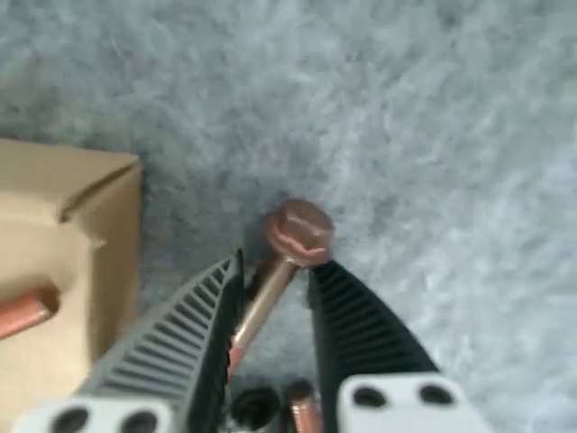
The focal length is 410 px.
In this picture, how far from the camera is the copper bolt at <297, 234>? 11.8 cm, roughly.
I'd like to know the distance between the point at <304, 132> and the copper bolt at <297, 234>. Estimated: 3.1 cm.
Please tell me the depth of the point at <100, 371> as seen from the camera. Its depth is about 8.3 cm.
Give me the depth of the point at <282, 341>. Estimated at 15.3 cm.
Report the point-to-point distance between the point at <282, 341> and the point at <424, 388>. 8.4 cm
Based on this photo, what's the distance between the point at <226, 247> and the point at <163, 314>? About 4.6 cm.
